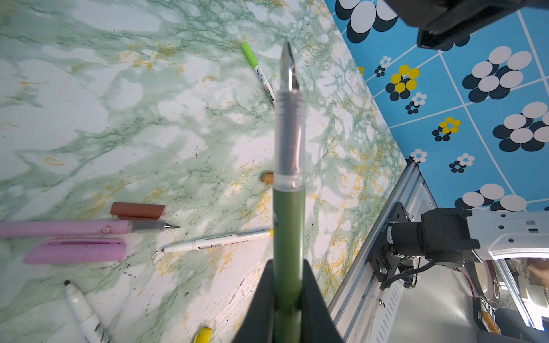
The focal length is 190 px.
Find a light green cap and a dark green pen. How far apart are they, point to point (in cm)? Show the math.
Light green cap: at (250, 54), depth ≈ 32.5 cm
Dark green pen: at (289, 208), depth ≈ 6.5 cm
Gap in the image plane ≈ 19.1 cm
Depth gap = 32.5 - 6.5 = 26.0 cm
Total distance = sqrt(gap in the image plane^2 + depth gap^2) = sqrt(19.1^2 + 26.0^2) = 32.3 cm
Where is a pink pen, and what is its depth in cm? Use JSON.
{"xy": [74, 229], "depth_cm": 15.8}
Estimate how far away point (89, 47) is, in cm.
20.5
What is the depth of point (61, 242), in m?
0.155
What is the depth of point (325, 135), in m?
0.402
